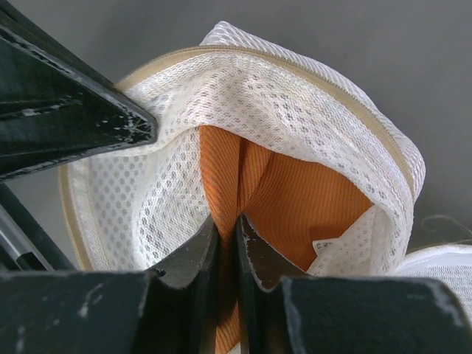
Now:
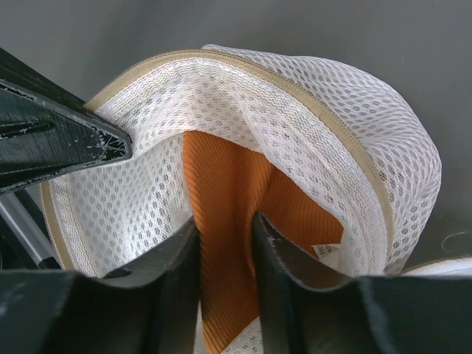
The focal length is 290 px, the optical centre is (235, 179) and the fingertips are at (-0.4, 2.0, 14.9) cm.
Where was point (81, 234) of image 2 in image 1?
[96, 222]
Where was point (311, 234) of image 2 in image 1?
[313, 230]
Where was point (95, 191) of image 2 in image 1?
[110, 180]
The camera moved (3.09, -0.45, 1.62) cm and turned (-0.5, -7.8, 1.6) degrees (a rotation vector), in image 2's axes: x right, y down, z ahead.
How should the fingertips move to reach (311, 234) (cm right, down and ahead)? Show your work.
Same point in image 1: (313, 230)
Lens distortion: small
With the camera's turn undone = (313, 230) rotated by (0.5, 7.8, -1.6) degrees = (359, 227)
Shift in x = 359 − 311 = 48 px
Pixels from centre = 359 − 235 = 124 px
Depth = (focal length × move right − pixels from centre × move ahead) ÷ shift = (290 × 3.09 − 124 × 1.62) ÷ 48 = (896.1 − 200.88) ÷ 48 = 695.22 ÷ 48 = 14.5 cm
Right of the camera = (x − centre x) × depth ÷ focal length = (311 − 235) × 14.5 ÷ 290 = 3.8 cm
Down from the camera = (y − centre y) × depth ÷ focal length = (234 − 179) × 14.5 ÷ 290 = 2.8 cm
Offset = (right, down, depth) − fingertips = (3.8, 2.8, 14.5) − (-0.4, 2.0, 14.9) = (4.2, 0.8, -0.4) cm
Between the fingers? maybe
